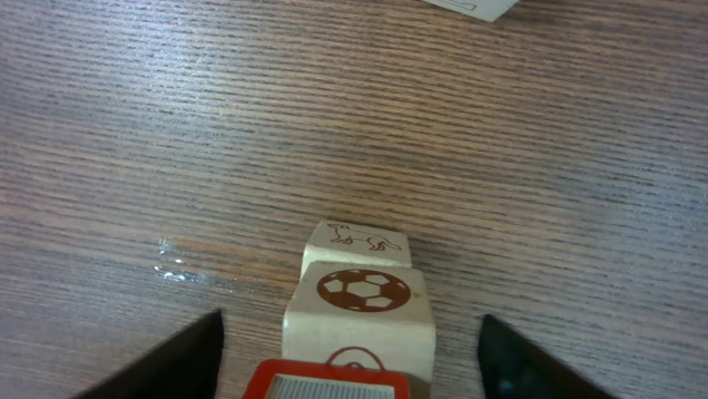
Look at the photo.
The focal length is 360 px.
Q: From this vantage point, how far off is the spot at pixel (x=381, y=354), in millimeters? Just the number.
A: 76
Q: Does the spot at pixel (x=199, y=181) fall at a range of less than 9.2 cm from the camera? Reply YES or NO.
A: NO.
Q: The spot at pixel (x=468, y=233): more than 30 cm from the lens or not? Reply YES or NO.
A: NO.
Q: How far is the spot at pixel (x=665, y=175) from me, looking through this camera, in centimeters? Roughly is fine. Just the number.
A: 12
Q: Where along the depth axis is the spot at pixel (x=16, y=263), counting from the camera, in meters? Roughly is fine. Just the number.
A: 0.15
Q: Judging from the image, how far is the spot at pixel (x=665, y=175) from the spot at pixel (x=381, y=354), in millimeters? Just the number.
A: 111
